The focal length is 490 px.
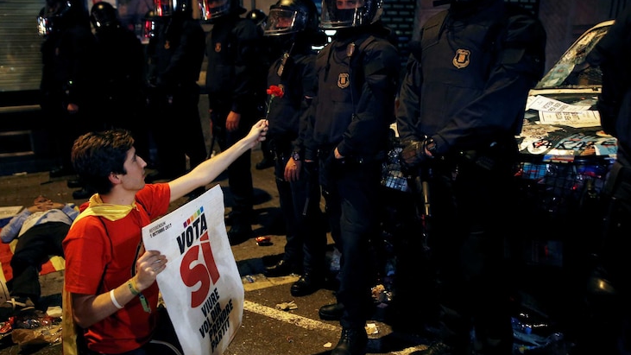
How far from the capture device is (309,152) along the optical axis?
3552mm

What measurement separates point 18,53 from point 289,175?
20.9 ft

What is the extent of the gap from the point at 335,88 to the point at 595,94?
229 centimetres

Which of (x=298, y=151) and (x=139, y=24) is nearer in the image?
(x=298, y=151)

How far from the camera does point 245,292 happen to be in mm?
4173

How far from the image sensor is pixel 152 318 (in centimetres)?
246

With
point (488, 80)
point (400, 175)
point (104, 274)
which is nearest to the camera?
point (104, 274)

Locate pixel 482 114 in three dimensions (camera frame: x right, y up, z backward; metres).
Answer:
(0.87, 0.33, -2.60)

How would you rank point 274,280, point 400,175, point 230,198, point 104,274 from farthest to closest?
point 230,198, point 274,280, point 400,175, point 104,274

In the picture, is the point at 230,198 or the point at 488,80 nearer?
the point at 488,80

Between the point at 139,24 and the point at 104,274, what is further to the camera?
the point at 139,24

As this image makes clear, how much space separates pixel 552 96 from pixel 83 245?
373 cm

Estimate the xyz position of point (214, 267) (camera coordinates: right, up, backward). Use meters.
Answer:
(-0.54, -0.48, -2.61)

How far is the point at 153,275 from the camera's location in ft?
6.70

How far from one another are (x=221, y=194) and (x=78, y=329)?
0.94 meters

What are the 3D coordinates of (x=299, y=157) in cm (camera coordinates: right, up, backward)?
(-13, 15, -376)

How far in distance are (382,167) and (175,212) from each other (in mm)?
1770

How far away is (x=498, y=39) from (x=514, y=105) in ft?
1.20

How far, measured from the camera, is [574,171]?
300 cm

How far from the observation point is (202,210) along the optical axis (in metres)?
2.48

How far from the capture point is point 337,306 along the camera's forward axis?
3714mm

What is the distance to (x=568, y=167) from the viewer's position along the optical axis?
9.85 feet

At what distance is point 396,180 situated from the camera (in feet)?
11.6
